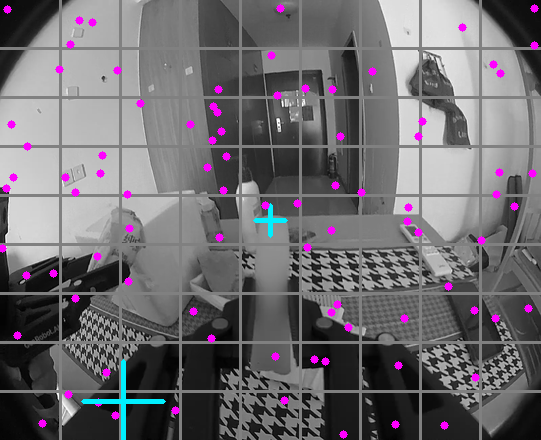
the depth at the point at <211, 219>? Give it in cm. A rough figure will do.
approximately 46cm
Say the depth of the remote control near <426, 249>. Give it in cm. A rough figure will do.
approximately 34cm
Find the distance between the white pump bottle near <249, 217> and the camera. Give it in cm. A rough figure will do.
approximately 40cm
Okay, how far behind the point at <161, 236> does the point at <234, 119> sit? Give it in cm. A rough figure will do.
approximately 152cm
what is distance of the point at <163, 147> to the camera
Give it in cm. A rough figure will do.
approximately 138cm
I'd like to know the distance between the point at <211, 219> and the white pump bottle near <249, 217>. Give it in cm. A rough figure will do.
approximately 11cm
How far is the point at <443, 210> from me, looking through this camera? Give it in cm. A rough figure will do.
approximately 115cm
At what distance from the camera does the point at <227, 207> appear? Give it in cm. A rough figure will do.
approximately 169cm
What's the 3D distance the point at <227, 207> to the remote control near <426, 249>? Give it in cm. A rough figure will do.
approximately 153cm
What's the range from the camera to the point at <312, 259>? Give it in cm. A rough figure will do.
approximately 40cm
